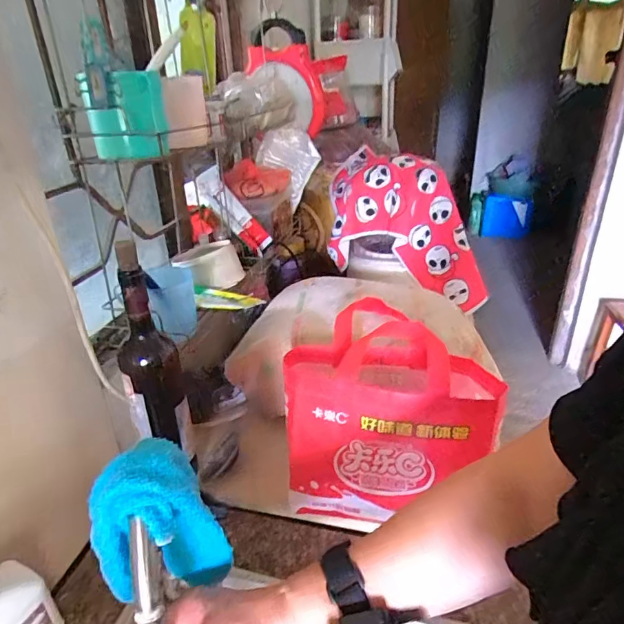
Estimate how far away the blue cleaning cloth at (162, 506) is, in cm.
36.2
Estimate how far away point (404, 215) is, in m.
0.85
